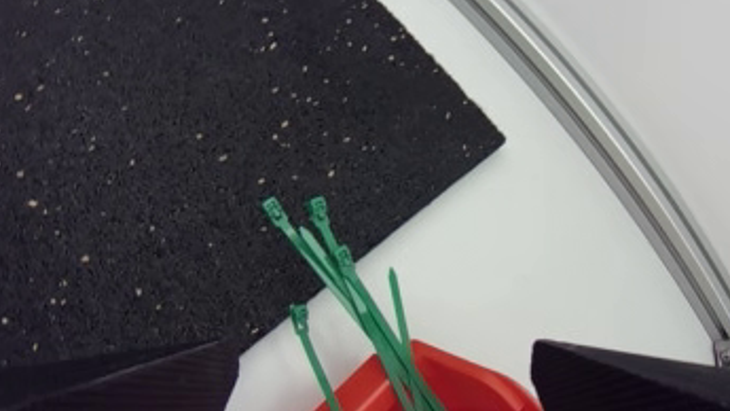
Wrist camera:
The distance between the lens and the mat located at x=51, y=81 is 12 inches.
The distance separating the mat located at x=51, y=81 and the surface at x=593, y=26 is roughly 18 inches.
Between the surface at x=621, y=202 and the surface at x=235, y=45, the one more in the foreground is the surface at x=235, y=45.
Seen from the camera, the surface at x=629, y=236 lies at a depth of 16 inches.
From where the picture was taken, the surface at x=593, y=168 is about 17 inches away.
